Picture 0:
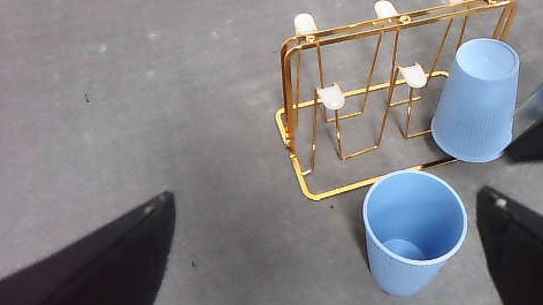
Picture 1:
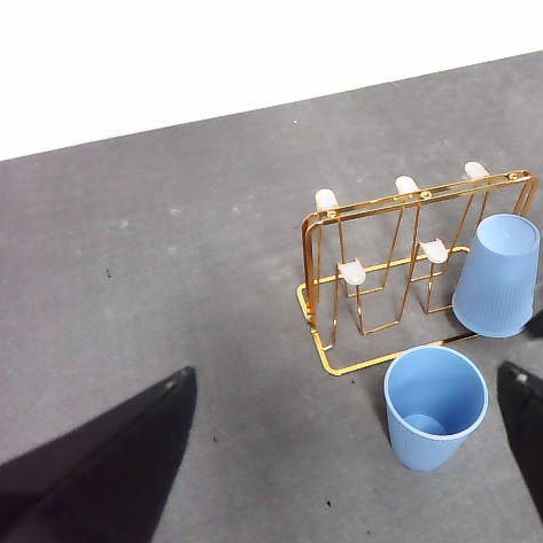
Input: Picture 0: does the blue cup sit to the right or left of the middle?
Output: right
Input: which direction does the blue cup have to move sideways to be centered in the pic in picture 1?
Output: left
